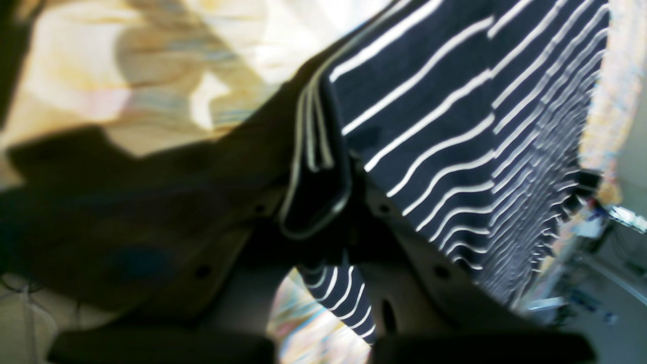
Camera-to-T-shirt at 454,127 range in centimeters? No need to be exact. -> 17 centimetres
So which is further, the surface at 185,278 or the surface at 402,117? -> the surface at 402,117
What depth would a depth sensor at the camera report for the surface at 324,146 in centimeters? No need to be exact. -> 10 centimetres
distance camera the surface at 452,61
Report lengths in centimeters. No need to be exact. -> 15 centimetres
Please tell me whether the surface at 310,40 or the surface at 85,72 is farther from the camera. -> the surface at 310,40
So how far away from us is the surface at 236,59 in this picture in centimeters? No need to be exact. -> 10 centimetres
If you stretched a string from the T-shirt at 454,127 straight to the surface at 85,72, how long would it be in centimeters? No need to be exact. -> 18 centimetres
